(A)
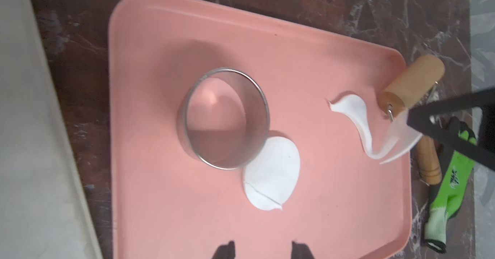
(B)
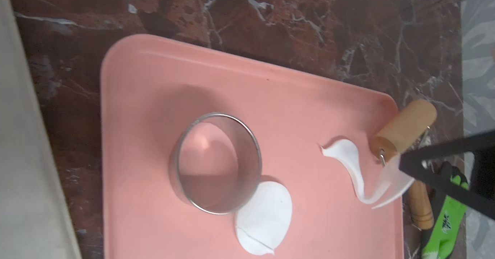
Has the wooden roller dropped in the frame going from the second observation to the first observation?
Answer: no
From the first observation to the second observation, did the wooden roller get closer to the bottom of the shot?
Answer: yes
